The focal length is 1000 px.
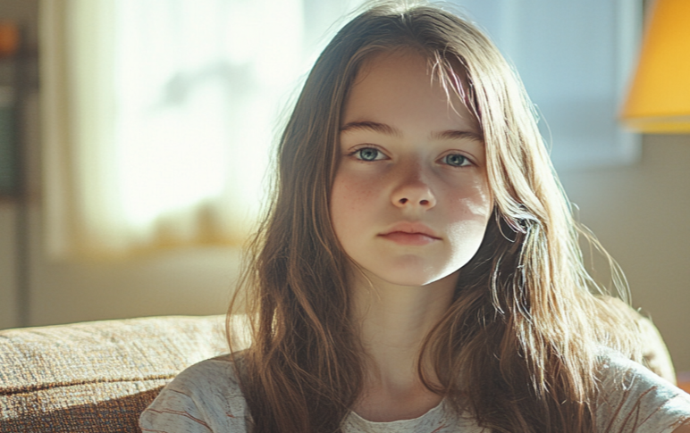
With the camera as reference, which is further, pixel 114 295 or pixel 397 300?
pixel 114 295

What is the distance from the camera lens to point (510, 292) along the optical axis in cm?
104

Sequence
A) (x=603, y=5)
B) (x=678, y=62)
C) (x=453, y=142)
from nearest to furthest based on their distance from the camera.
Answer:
(x=453, y=142) < (x=678, y=62) < (x=603, y=5)

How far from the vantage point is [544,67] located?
232 cm

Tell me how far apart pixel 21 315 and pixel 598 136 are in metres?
1.64

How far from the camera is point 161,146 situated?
248 cm

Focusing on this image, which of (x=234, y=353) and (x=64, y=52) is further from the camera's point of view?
(x=64, y=52)

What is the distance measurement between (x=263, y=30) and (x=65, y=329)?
141 cm

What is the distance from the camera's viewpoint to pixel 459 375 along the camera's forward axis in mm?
1000

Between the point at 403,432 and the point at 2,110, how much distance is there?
2.14m

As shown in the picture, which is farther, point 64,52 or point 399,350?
point 64,52

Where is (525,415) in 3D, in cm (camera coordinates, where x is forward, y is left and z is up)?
(97, -18, -20)

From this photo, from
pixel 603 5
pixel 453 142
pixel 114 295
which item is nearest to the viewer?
pixel 453 142

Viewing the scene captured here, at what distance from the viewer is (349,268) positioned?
102cm

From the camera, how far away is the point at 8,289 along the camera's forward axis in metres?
2.86

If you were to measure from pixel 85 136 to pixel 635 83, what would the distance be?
1.42 m

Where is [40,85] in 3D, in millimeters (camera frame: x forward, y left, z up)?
(2752, 807, 348)

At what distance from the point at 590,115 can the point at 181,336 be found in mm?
1440

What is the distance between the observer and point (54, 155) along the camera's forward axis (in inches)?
102

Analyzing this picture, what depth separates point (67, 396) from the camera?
0.97 metres

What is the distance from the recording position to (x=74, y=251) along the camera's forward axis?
2.54 meters

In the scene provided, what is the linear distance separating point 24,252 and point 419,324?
205cm

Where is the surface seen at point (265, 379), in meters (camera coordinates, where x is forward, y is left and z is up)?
(0.97, 0.08, -0.16)
